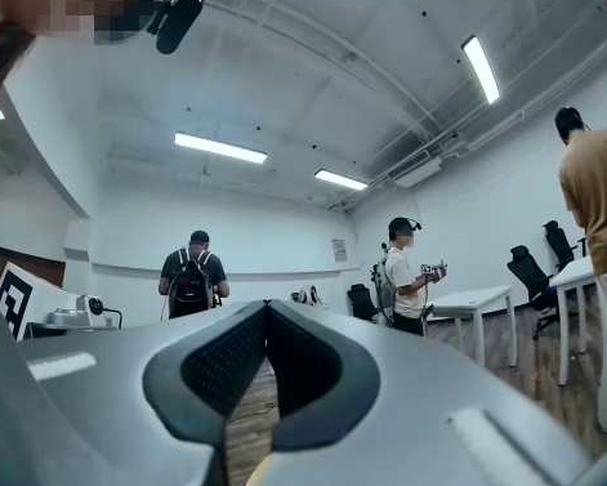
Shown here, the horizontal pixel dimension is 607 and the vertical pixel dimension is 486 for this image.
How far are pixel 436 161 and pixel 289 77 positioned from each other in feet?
8.661

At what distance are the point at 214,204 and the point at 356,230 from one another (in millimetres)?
3286

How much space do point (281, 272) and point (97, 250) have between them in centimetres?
303.5

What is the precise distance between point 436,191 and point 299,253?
9.236ft

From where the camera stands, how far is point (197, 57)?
1225mm

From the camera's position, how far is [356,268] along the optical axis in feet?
15.262

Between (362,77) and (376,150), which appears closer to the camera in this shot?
(362,77)

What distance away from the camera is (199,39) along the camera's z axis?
1.053m

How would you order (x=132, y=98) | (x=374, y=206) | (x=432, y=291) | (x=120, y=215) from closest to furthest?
1. (x=132, y=98)
2. (x=120, y=215)
3. (x=432, y=291)
4. (x=374, y=206)

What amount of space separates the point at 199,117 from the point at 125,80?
3.415ft

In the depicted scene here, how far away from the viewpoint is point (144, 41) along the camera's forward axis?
84.7 cm

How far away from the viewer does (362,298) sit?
373.9 cm

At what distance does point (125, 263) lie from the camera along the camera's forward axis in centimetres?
213.9

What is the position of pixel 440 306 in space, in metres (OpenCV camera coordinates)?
(1.251, 0.607, 1.655)

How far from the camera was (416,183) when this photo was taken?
354.1cm

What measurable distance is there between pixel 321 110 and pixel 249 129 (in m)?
1.050

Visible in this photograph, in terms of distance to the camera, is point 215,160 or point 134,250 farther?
point 215,160

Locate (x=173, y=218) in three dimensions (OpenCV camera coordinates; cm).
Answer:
(-205.3, -33.1, 264.0)

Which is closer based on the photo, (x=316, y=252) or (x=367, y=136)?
(x=367, y=136)

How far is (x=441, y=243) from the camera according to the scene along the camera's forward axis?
125.60 inches

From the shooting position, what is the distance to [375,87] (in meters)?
1.908

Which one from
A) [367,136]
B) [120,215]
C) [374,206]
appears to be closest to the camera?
[120,215]

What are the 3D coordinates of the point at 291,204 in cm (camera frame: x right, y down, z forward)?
(-23.3, -80.0, 398.2)
